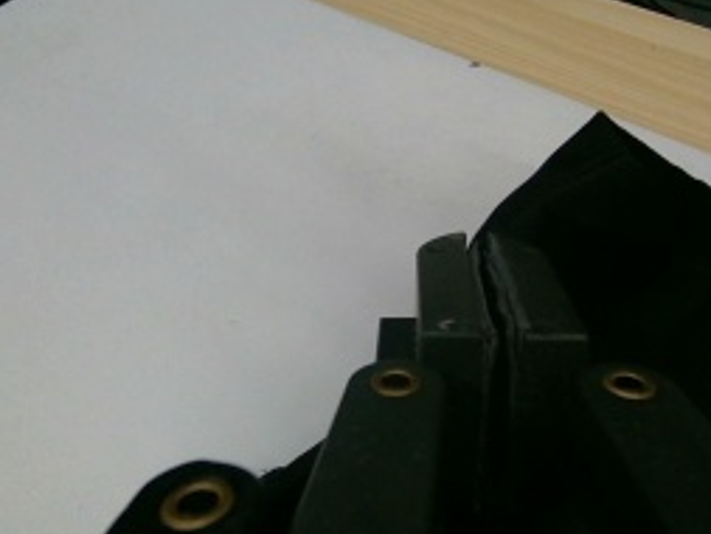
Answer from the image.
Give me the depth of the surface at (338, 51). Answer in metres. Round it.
0.23 metres
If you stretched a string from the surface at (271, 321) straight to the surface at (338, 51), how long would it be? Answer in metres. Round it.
0.12 metres
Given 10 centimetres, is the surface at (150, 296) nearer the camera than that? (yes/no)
No
